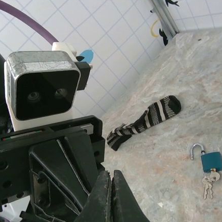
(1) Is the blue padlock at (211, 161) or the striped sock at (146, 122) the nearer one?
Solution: the blue padlock
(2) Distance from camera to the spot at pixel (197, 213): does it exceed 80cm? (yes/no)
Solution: no
